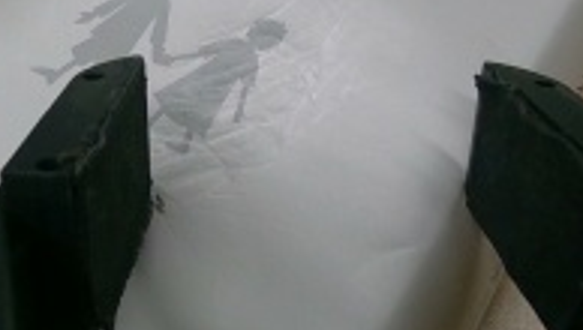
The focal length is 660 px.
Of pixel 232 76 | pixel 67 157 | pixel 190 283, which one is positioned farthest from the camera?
pixel 232 76

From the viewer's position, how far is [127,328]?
92 mm

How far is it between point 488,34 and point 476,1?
1.0cm

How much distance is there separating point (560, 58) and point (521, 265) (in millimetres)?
55

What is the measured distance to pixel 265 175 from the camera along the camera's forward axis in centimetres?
10.3

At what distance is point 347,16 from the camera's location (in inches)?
4.97

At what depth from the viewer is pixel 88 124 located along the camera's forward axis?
77 millimetres

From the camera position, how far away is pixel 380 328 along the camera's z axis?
95mm

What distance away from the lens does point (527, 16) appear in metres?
0.127

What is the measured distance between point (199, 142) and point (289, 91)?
0.019 meters

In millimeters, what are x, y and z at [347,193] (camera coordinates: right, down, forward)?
(8, 4, 102)

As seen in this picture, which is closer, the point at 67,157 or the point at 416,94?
the point at 67,157

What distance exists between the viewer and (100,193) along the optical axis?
0.241ft

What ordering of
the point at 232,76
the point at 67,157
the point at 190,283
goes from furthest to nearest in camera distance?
the point at 232,76, the point at 190,283, the point at 67,157

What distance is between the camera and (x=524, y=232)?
0.286 feet

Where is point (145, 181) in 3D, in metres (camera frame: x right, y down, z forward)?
(-0.021, 0.002, 0.093)

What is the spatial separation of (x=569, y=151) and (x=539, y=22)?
0.060 meters

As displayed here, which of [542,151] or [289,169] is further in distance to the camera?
[289,169]

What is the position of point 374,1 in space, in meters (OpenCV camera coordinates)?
(0.016, -0.033, 0.129)

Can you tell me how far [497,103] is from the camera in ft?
0.300

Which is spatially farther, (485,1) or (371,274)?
(485,1)

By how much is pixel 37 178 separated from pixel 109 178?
0.011 meters
